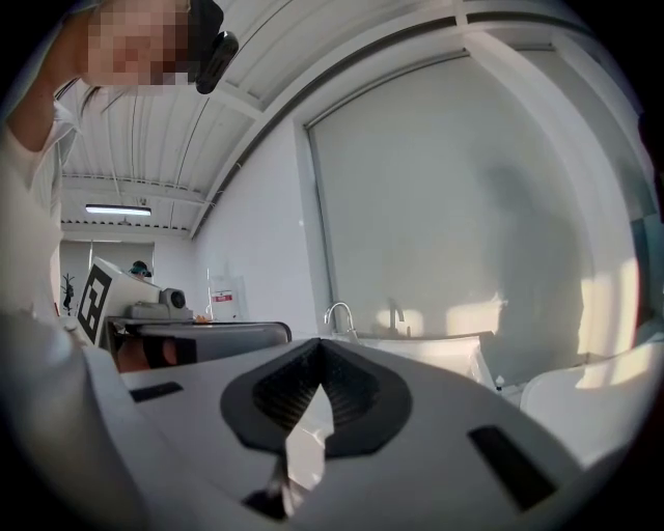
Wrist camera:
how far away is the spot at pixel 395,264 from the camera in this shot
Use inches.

About 28.8 inches.

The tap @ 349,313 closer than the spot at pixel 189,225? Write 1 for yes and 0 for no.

1

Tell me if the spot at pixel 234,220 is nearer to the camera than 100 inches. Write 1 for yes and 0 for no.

1

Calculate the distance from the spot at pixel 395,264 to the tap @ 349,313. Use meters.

About 0.330 meters.

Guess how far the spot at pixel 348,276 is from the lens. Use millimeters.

About 883 millimeters.

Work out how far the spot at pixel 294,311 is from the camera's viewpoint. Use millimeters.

About 946 millimeters.

